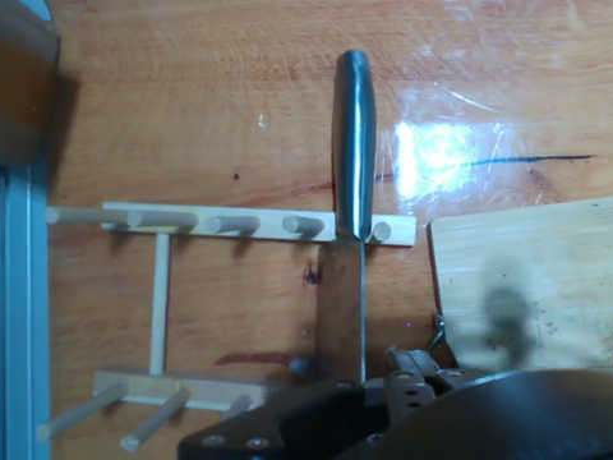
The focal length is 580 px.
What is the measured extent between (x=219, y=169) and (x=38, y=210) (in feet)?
0.452

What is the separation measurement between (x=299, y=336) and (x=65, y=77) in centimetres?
25.1

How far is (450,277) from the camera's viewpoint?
1.196 ft

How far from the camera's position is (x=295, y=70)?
15.69 inches

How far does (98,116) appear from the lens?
0.417m

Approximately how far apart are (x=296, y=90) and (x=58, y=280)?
0.720 ft

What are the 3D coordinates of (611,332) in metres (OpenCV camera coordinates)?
(0.185, 0.062, 0.351)

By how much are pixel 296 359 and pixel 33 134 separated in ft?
0.789

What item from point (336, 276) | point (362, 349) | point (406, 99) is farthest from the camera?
point (406, 99)

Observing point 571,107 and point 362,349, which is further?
point 571,107

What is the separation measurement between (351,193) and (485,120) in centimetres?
12.0

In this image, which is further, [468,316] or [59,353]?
[59,353]

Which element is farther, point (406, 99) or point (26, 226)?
point (26, 226)

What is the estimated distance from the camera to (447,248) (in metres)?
0.365

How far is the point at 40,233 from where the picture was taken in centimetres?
42.3

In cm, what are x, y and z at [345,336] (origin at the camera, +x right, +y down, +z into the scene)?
(2.2, 6.1, 33.2)

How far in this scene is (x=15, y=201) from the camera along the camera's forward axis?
16.77 inches

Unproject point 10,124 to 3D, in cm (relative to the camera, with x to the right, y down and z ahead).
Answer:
(-19.2, -6.9, 37.9)

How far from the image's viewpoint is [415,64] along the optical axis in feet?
1.271

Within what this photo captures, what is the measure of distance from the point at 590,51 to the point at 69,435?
441 mm

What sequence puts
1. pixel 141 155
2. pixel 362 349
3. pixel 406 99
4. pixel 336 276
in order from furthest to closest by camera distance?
pixel 141 155
pixel 406 99
pixel 336 276
pixel 362 349

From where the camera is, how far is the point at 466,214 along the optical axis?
381 mm

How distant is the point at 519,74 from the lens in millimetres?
378
